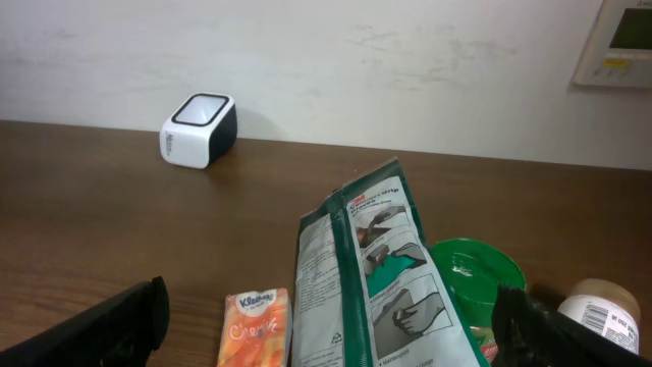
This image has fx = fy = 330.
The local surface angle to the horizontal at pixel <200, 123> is 17°.
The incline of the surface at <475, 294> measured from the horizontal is 4°.
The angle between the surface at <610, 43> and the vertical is 1°.
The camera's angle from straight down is 60°.
